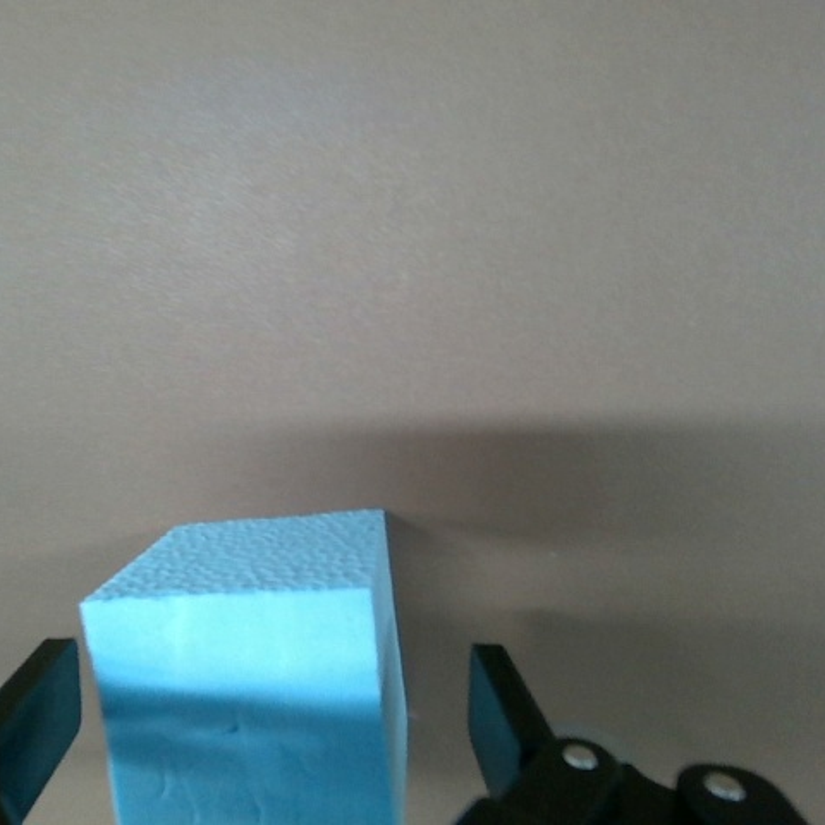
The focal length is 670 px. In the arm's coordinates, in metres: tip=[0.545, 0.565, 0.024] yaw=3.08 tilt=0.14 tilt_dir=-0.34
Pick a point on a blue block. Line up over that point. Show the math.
Blue block: pixel (244, 645)
Spot straight below the gripper: (280, 657)
Offset right in the picture: about 0.002 m
Offset up in the picture: about 0.019 m
Picture right, in the arm's axes = (cos(yaw), sin(yaw)) = (cos(3.08), sin(3.08)) = (-0.998, 0.062)
Picture up, in the arm's axes = (-sin(yaw), cos(yaw)) = (-0.062, -0.998)
Move = offset right * picture right + offset up * picture up = 0.002 * (-0.998, 0.062) + 0.019 * (-0.062, -0.998) = (-0.003, -0.019) m
New position = tip + move = (0.545, 0.565) + (-0.003, -0.019) = (0.542, 0.546) m
Distance to move = sqrt((-0.003)^2 + (-0.019)^2) = 0.019 m
Lined up before moving (within 0.02 m)? 0.019 < 0.02, so yes
